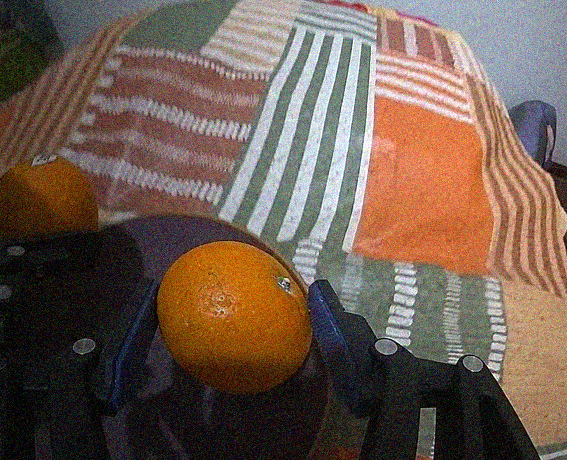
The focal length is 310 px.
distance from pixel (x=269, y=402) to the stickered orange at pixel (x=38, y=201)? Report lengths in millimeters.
Pixel (x=269, y=402) and the stickered orange at pixel (x=38, y=201) sit about 138 millimeters from each other.

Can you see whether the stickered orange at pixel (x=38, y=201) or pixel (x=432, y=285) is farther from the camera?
Comparing pixel (x=432, y=285) and the stickered orange at pixel (x=38, y=201), the more distant object is pixel (x=432, y=285).

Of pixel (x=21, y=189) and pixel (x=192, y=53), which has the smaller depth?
Between pixel (x=21, y=189) and pixel (x=192, y=53), the one closer to the camera is pixel (x=21, y=189).

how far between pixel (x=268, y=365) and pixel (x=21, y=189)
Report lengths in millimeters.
Taking depth into account, pixel (x=268, y=365) and pixel (x=21, y=189) are 125 millimeters apart.

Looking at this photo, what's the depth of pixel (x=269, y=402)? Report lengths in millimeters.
Looking through the camera, pixel (x=269, y=402) is about 129 millimeters away.

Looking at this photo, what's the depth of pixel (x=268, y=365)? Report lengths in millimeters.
The distance between the camera and pixel (x=268, y=365) comes out to 94 millimeters.

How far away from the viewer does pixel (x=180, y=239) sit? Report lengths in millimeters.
The estimated depth of pixel (x=180, y=239) from the camera is 182 millimeters.

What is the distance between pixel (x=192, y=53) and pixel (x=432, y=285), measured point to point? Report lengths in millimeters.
The segment joining pixel (x=192, y=53) and pixel (x=432, y=285) has a length of 314 millimeters.

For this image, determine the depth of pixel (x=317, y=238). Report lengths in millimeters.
The distance between the camera and pixel (x=317, y=238) comes out to 209 millimeters.

